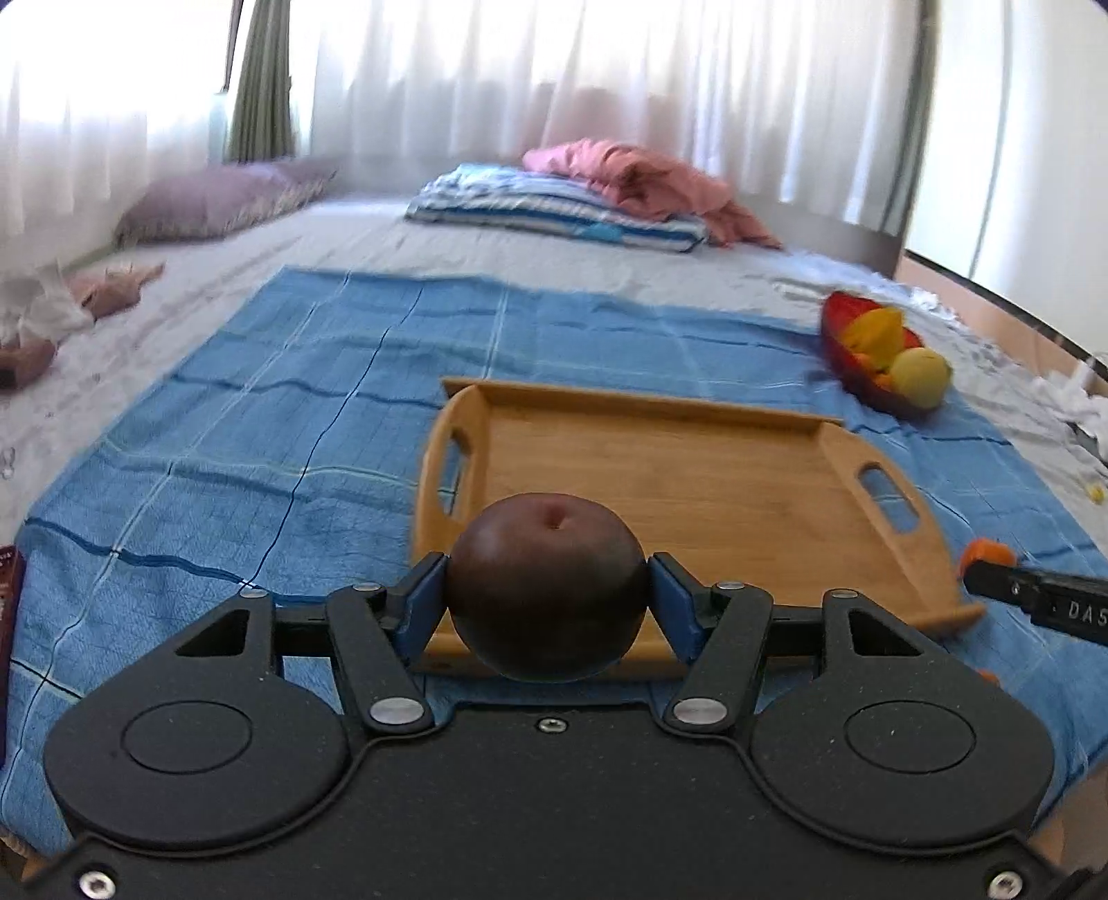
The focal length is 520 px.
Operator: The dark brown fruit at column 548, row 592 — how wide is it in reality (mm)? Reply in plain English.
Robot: 52 mm, roughly.
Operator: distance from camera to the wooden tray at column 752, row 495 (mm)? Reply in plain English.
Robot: That's 366 mm.
